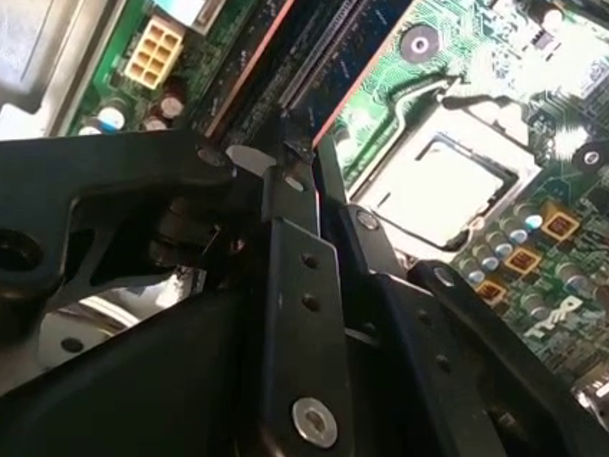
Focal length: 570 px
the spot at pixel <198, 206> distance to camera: 0.106 m.
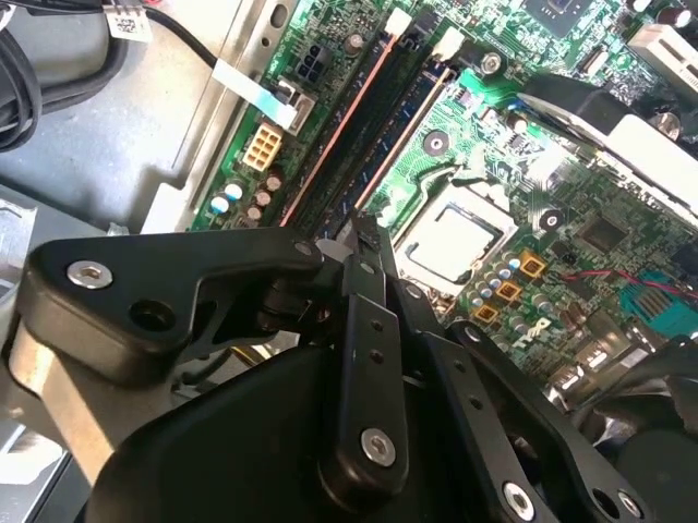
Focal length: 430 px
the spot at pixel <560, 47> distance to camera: 0.177 m.
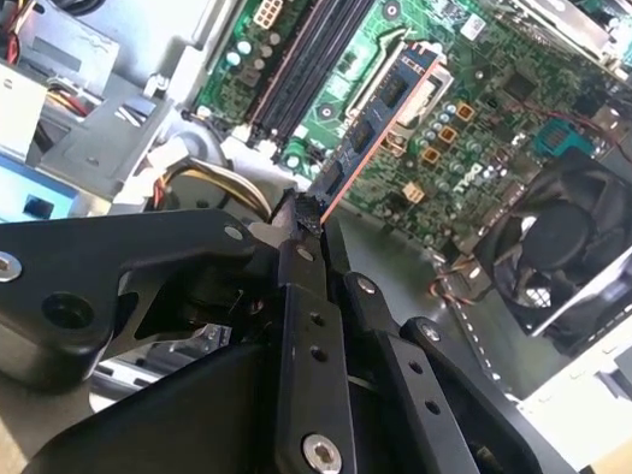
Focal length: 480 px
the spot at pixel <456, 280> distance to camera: 0.370 m.
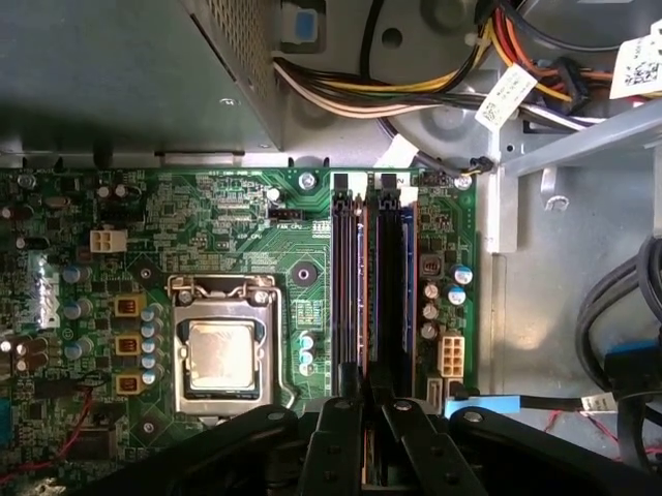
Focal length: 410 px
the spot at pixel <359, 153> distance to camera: 0.199 m.
